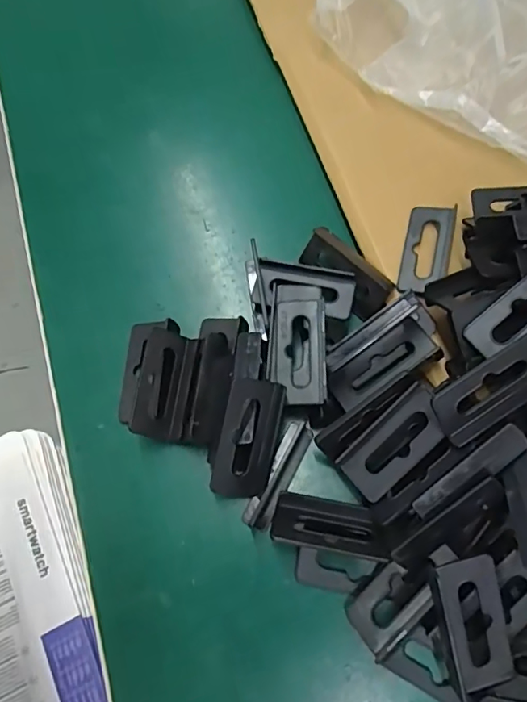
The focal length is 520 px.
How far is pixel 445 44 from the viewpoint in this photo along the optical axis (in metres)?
0.278

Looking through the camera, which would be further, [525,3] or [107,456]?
[525,3]

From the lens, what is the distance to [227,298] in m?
0.256

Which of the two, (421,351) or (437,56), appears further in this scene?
(437,56)

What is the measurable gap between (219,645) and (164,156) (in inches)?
18.14

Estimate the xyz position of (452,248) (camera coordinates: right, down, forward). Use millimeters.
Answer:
(92, -50, 246)

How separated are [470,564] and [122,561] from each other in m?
0.138

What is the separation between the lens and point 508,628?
7.06 inches

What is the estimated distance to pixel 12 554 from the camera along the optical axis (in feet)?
1.067

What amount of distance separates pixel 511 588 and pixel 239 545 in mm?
106

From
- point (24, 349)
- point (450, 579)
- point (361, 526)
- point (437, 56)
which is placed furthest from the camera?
point (24, 349)

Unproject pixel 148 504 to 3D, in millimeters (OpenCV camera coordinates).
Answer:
(-49, 67, 230)

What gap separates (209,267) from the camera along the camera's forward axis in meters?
0.262

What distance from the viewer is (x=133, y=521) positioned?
227 mm

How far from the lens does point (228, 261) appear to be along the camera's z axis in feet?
0.863

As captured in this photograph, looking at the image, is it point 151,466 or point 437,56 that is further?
point 437,56

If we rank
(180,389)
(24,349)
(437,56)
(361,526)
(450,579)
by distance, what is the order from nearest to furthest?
(450,579)
(361,526)
(180,389)
(437,56)
(24,349)

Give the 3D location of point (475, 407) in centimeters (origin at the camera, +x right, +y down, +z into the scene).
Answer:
(8.0, 2.1, 19.0)

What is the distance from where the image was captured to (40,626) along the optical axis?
309mm

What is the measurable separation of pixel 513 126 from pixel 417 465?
185 mm

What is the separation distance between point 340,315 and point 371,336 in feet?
0.068

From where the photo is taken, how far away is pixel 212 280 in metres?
0.260
